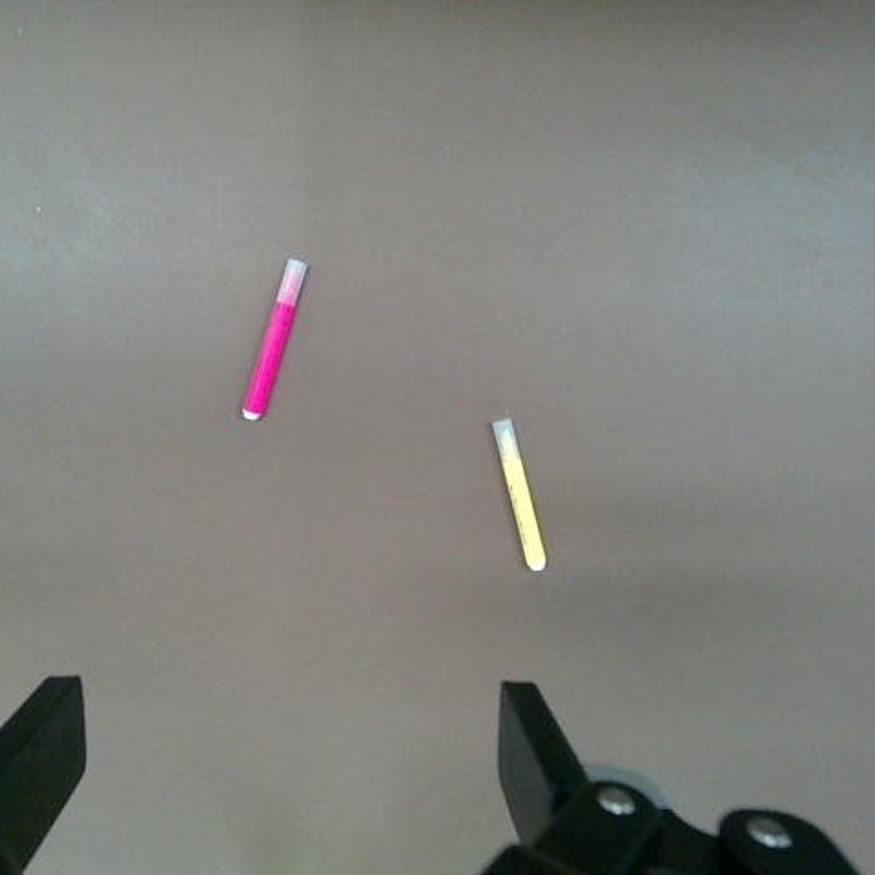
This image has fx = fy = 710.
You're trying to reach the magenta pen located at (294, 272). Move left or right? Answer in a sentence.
To reach the magenta pen located at (294, 272), the hand has to go left.

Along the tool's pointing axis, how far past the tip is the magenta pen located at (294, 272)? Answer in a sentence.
Looking down the gripper's axis, the fingertips are behind the magenta pen located at (294, 272) by 42.4 centimetres.

